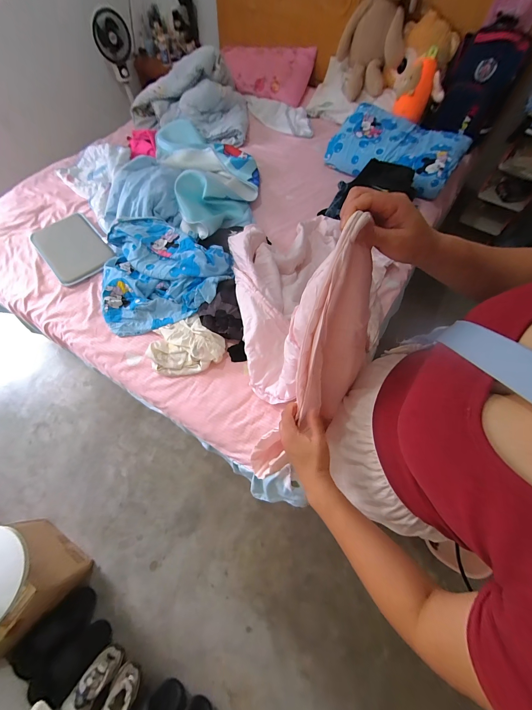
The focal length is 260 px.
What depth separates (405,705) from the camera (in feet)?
3.072

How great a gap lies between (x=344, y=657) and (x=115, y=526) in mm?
1032

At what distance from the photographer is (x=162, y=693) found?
896mm

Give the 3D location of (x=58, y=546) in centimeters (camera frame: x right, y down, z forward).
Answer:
(-82.6, 75.9, 105.1)

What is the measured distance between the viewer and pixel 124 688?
2.836 feet

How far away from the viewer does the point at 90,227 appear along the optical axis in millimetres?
1192

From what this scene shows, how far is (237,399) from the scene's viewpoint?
0.823 metres

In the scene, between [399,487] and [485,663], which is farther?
[399,487]

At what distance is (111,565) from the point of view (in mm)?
1108

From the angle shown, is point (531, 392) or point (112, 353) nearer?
point (531, 392)

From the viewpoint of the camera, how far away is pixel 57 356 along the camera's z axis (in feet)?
4.986

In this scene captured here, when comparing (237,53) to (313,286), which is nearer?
(313,286)

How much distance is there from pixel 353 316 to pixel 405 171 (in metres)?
1.177

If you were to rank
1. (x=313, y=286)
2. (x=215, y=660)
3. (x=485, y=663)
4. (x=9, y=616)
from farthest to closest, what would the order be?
1. (x=215, y=660)
2. (x=9, y=616)
3. (x=313, y=286)
4. (x=485, y=663)

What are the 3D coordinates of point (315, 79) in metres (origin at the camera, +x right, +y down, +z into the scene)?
(0.312, -1.757, 1.690)

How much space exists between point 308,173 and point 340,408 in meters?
1.341

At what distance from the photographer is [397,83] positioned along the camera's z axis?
143.8 cm

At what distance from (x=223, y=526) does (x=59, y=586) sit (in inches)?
23.09

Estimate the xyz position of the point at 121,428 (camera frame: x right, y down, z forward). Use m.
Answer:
(-0.725, 0.366, 1.325)

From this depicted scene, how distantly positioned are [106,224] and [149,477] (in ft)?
3.737

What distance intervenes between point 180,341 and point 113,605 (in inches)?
43.84

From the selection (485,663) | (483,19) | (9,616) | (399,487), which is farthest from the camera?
(483,19)

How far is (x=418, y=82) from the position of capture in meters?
1.336
